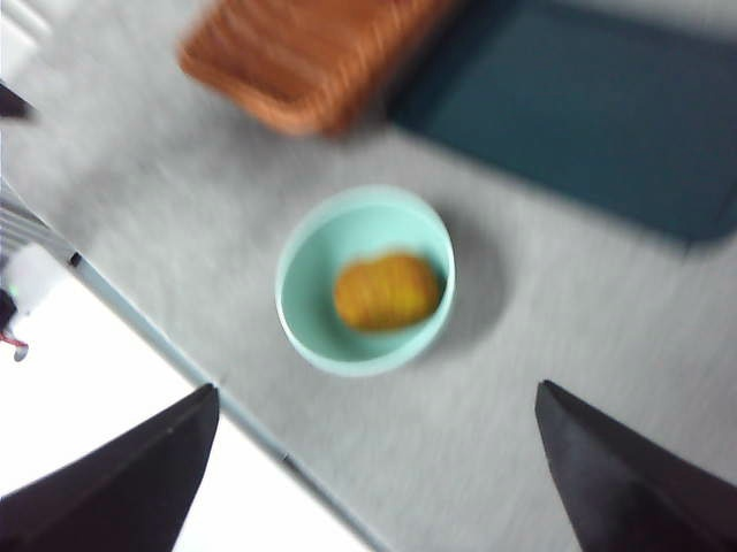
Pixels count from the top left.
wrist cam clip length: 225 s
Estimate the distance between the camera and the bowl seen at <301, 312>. 0.348 meters.
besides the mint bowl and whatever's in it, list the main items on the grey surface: There's an orange-brown tray or basket and a dark flat tray.
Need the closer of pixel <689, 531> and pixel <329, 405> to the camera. Pixel <689, 531>.
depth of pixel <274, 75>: 0.478 meters.
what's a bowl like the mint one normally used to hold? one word Food
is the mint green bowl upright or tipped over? The mint green bowl is upright.
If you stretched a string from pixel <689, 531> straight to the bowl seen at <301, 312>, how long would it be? 0.293 meters.
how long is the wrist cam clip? 225 s
